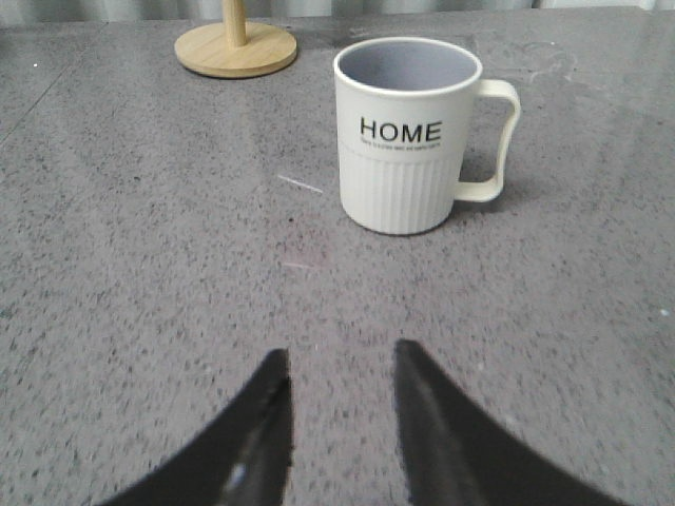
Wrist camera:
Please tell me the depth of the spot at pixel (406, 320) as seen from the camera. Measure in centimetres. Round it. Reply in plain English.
It's about 27 cm away.
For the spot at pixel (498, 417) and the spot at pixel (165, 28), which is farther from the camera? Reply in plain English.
The spot at pixel (165, 28) is further.
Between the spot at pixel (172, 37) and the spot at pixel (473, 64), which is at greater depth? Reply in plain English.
Probably the spot at pixel (172, 37).
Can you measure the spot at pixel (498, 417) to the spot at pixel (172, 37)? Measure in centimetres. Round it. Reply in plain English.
Approximately 55 cm.
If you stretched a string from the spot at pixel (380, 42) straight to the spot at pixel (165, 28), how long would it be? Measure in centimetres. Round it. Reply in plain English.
roughly 40 cm
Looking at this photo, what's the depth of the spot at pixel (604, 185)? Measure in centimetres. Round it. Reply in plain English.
Estimated at 37 cm.
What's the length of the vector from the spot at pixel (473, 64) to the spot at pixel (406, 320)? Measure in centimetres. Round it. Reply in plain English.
My estimate is 15 cm.
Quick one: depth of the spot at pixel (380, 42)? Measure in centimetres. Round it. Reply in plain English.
Around 32 cm.
